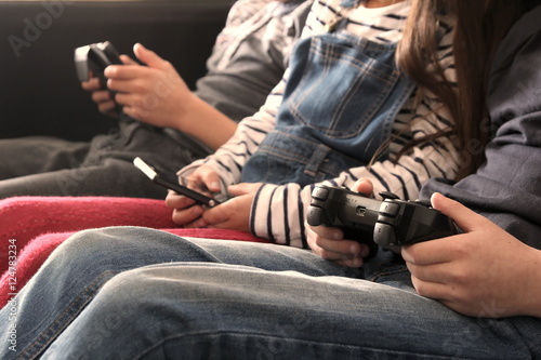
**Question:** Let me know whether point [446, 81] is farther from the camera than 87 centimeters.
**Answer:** yes

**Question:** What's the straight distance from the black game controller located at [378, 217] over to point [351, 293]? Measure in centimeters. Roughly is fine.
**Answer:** around 8 centimeters

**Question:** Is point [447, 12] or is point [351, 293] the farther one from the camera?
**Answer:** point [447, 12]

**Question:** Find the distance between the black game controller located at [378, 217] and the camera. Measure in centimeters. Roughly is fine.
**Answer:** around 103 centimeters

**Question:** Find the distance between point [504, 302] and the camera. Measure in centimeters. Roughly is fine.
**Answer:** around 101 centimeters

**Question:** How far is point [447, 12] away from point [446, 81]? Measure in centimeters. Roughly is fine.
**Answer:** around 9 centimeters

